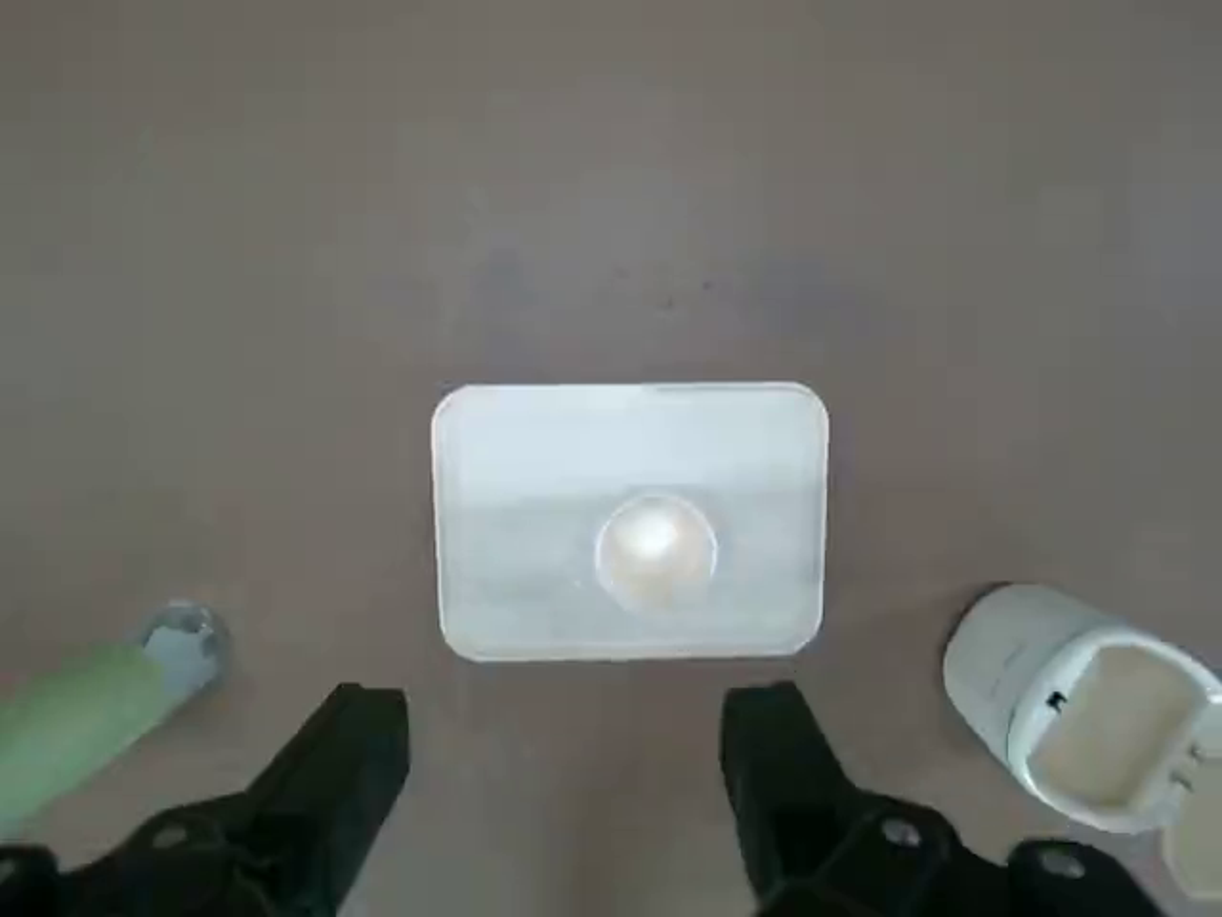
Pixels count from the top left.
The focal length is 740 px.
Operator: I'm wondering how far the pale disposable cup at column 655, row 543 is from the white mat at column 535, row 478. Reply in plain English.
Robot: Straight-line distance, the white mat at column 535, row 478 to the pale disposable cup at column 655, row 543: 108 mm.
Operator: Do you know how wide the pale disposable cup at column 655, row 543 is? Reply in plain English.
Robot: In reality, the pale disposable cup at column 655, row 543 is 94 mm wide.
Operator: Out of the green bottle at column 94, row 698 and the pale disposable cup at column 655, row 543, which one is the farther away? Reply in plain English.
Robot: Of the green bottle at column 94, row 698 and the pale disposable cup at column 655, row 543, the one with the larger depth is the pale disposable cup.
